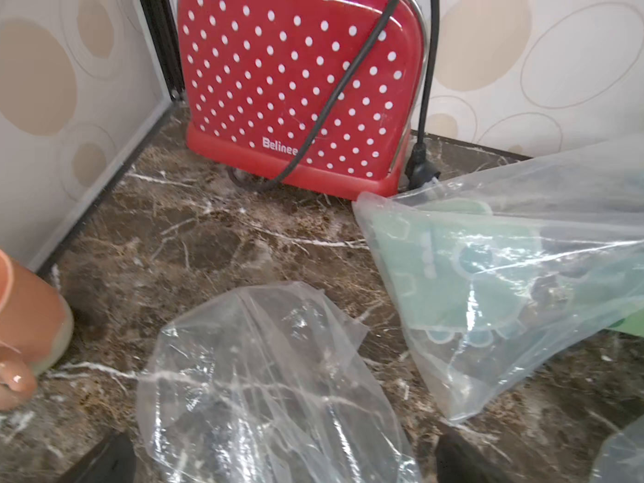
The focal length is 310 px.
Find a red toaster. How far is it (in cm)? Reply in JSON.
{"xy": [268, 56], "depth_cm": 29.0}
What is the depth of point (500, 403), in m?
0.278
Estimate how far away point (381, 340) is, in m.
0.305
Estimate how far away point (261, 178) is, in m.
0.404
